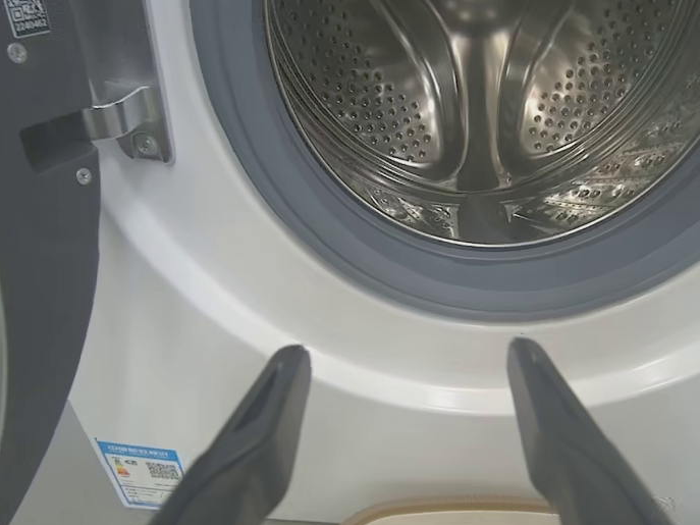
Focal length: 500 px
| measured distance the spot at pixel column 664, row 412 to the spot at pixel column 649, row 189 (centimeters) | 16.9 |
| the spot at pixel column 49, row 192–the spot at pixel column 609, row 65 distance (centimeters) | 54.3 |
| range the spot at pixel column 499, row 275 to the spot at pixel column 138, row 42 (centimeters) | 24.8 |
| z offset the spot at pixel column 664, row 412 from the spot at pixel column 49, row 192 (centimeters) | 12.5 |
